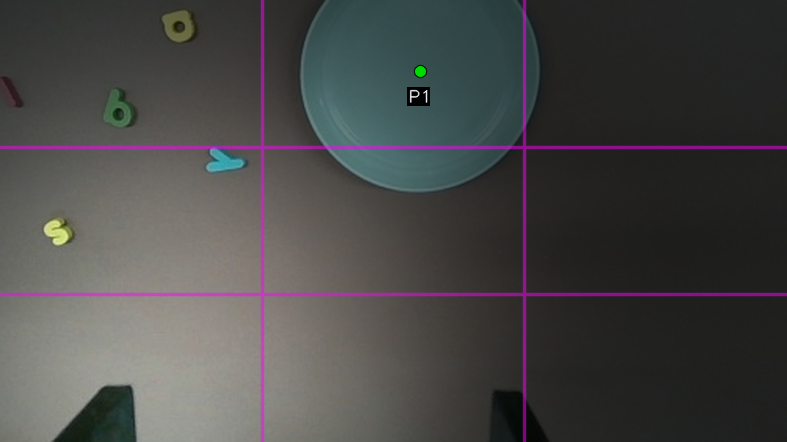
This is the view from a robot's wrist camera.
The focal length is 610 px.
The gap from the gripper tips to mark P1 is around 16 in.
